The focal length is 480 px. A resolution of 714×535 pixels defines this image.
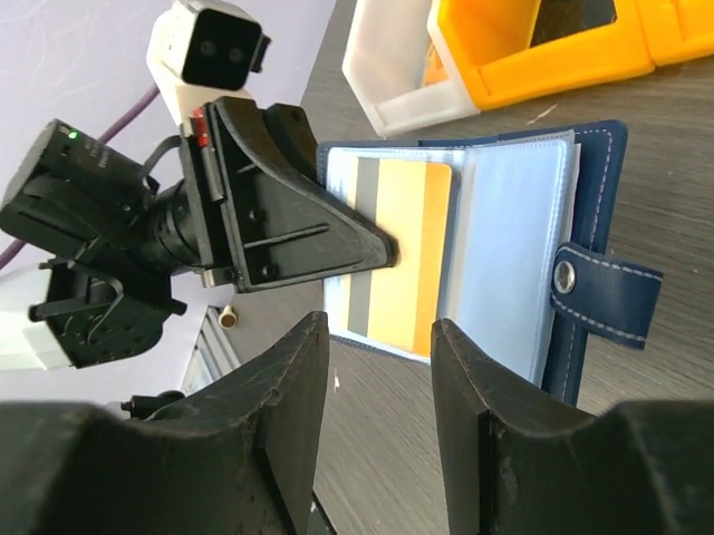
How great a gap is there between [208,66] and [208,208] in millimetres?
77

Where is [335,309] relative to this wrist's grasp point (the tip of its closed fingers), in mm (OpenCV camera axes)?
(-17, 3, 91)

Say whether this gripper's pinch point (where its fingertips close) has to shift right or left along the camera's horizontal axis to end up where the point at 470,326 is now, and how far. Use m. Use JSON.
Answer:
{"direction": "right", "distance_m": 0.038}

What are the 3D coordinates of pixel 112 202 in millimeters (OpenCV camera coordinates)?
(-141, -38, 287)

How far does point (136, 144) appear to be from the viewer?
0.662m

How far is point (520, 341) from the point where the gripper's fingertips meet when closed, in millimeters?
55

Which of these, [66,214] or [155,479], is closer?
[155,479]

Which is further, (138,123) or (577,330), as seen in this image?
(138,123)

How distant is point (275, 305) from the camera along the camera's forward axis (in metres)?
0.603

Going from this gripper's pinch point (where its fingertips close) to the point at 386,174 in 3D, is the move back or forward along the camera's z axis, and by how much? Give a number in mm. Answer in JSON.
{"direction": "forward", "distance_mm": 64}

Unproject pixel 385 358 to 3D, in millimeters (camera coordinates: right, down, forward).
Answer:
(25, 77, 406)

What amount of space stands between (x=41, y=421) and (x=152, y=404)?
0.535 m

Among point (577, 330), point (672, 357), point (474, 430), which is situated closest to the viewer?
point (474, 430)

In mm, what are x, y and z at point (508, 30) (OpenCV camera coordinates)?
(104, -163, 324)

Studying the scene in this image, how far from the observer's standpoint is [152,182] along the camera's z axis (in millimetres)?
310

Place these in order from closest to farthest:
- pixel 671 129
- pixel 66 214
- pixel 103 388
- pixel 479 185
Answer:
pixel 479 185
pixel 671 129
pixel 66 214
pixel 103 388

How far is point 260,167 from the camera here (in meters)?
0.237

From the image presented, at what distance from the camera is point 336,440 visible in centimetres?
44.1

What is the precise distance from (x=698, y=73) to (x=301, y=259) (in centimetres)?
22.8

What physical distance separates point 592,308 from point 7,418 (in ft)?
0.457

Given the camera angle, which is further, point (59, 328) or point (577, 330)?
point (59, 328)

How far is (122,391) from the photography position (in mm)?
787

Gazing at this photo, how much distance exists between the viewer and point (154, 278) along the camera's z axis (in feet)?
1.106

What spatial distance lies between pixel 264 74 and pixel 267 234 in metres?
0.520

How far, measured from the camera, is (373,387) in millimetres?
413

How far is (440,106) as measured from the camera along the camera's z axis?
1.158 feet
